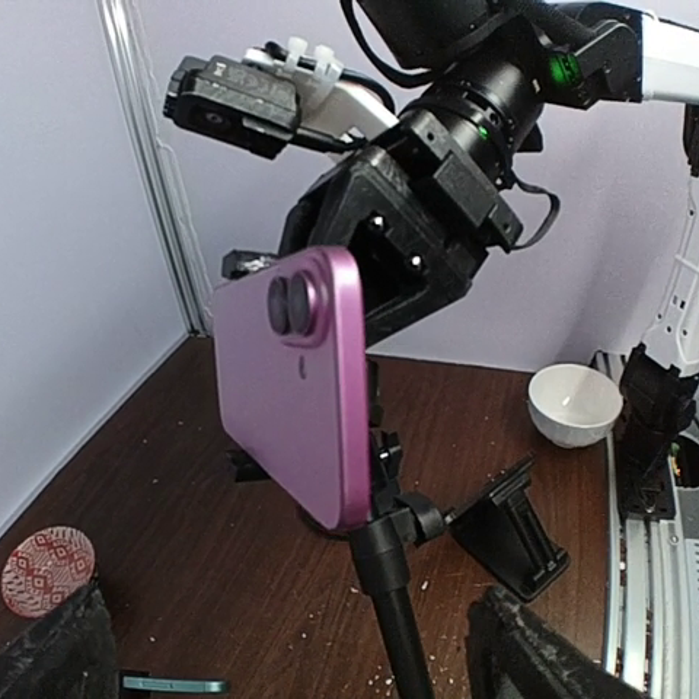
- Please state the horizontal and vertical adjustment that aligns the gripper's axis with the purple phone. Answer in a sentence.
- Correction is 0.0 in left and 1.6 in up.
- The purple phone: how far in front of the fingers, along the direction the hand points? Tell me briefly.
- About 2.2 in along the axis.
